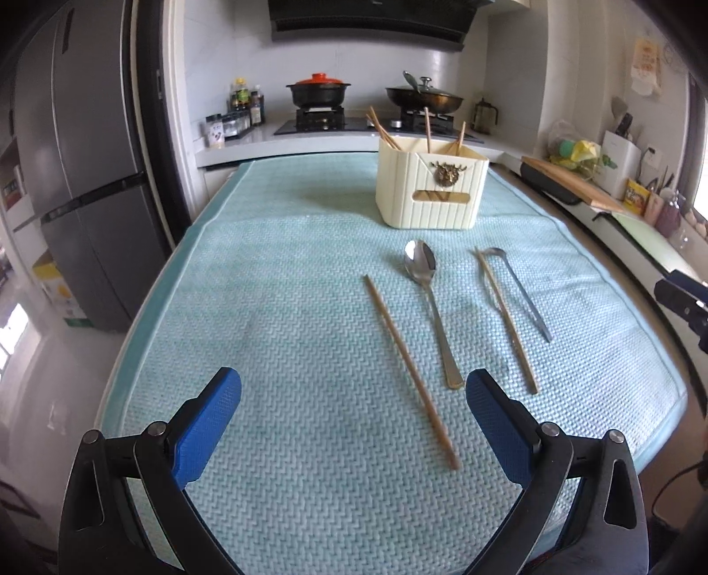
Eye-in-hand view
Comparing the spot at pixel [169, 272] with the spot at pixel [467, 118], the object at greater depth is the spot at pixel [467, 118].
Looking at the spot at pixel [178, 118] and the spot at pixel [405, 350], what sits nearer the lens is the spot at pixel [405, 350].
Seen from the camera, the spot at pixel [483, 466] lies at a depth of 6 inches.
